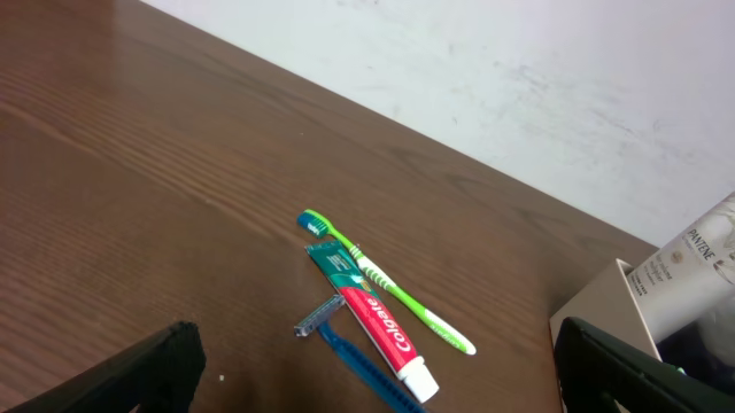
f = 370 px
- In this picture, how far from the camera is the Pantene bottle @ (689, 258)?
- 25.3 centimetres
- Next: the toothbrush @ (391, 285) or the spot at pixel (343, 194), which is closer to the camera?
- The toothbrush @ (391, 285)
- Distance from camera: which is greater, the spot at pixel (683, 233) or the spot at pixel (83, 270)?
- The spot at pixel (683, 233)
